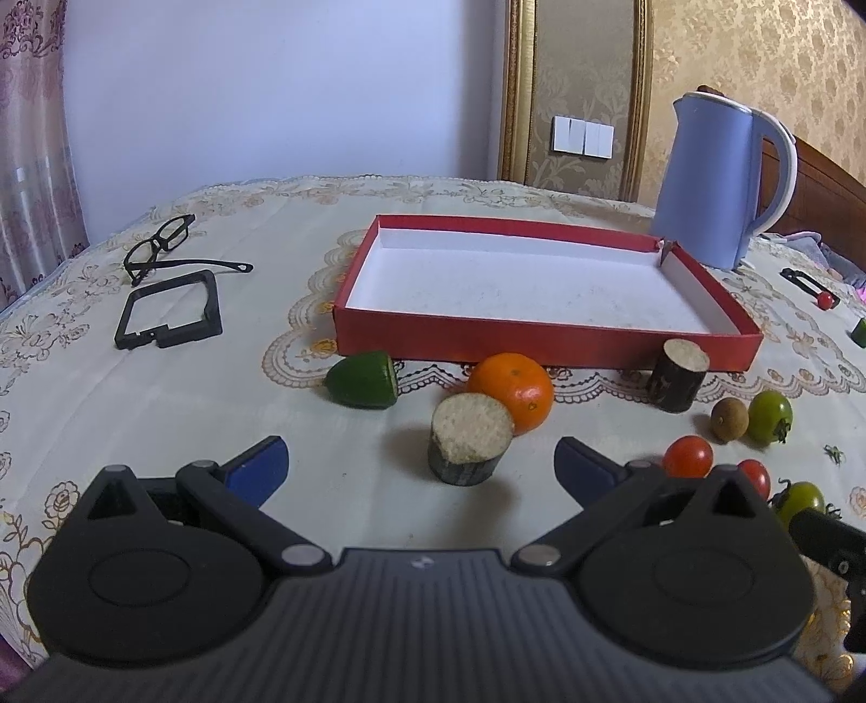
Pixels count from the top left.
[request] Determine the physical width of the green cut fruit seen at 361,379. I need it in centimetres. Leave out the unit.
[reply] 3.8
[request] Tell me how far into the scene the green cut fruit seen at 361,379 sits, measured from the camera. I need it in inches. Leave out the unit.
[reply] 8.0
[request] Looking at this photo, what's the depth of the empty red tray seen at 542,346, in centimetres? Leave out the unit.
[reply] 23.4
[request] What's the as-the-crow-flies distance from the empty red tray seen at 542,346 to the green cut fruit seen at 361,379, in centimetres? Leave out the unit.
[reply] 10.7
